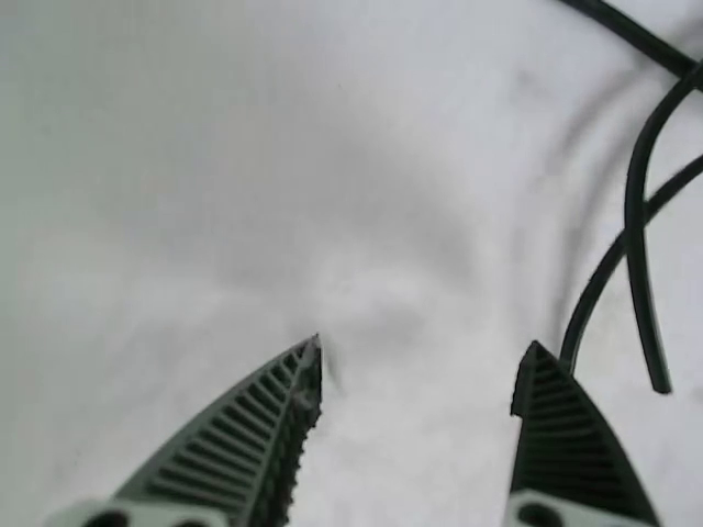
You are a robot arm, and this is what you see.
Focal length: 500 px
Checking: how far is the spot at [594, 384] from my camera right now?
=> approximately 15.2 centimetres
Give me the depth of the spot at [321, 441].
=> approximately 14.4 centimetres
distance camera the spot at [684, 233]
=> approximately 14.2 centimetres
the spot at [406, 374] further than 20 centimetres from cam
Reply YES or NO.
=> NO
